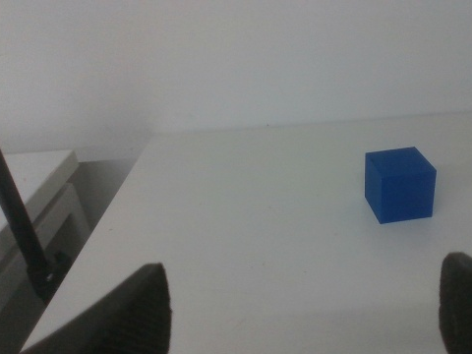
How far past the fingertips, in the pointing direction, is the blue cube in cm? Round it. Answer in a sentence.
The axial distance from the jaws to the blue cube is 26 cm.
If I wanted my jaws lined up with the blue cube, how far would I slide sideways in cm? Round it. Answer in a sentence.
For the fingers to line up with the blue cube, the hand should shift 9 cm right.
